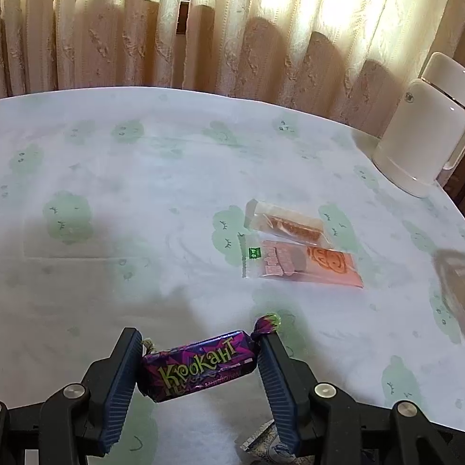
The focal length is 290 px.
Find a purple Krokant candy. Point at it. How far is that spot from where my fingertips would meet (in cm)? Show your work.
Where the fingertips would meet: pixel (199, 335), depth ≈ 13.1 cm
Purple Krokant candy: pixel (197, 365), depth ≈ 11.0 cm
Forward = object depth - fingertip depth = 11.0 - 13.1 = -2.1 cm
Right of the fingertips ≈ -0.1 cm
Down from the fingertips ≈ 0.7 cm
Straight-line distance = sqrt(forward^2 + right^2 + down^2) = sqrt((-2.1)^2 + (-0.1)^2 + 0.7^2) = 2.2 cm
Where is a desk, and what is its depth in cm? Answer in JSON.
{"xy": [107, 223], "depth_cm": 24.3}
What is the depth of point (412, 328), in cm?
22.0
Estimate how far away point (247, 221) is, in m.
0.271
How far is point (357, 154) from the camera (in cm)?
42.0
